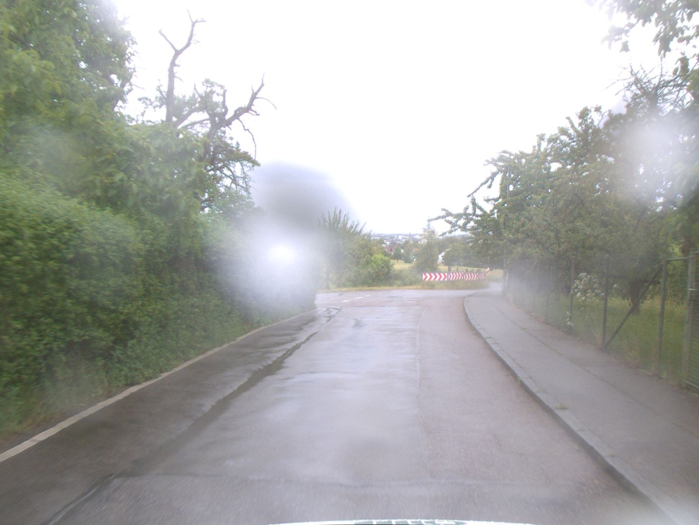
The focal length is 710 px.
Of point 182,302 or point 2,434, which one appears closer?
point 2,434

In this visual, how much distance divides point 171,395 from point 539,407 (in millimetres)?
3982

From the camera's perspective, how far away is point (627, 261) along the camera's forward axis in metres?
17.1

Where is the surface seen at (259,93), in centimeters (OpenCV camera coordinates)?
(-250, -447, 1969)

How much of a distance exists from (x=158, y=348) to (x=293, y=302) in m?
11.4

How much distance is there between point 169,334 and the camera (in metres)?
9.56

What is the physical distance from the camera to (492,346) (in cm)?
1263

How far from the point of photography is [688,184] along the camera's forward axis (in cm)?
764

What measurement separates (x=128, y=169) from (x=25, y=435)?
11.8 ft

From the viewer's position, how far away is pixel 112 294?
7.72 meters

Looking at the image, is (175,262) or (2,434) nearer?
(2,434)

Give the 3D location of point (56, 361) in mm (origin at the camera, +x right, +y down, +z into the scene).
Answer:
(-2876, 925, 7028)

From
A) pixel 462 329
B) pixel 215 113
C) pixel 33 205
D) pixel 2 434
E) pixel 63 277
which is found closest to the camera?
pixel 2 434

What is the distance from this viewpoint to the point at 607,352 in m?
11.2

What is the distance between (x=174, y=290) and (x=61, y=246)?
3.42m

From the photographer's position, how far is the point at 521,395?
826 cm

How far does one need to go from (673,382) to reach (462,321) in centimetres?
987

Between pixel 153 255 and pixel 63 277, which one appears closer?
pixel 63 277

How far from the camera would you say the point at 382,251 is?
61.7 metres

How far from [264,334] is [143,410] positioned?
271 inches

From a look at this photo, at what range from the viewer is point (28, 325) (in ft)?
20.7

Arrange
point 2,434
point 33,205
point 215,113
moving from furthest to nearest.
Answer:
point 215,113
point 33,205
point 2,434

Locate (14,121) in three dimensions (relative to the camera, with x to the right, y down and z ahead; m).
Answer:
(-4.48, -1.80, 9.60)
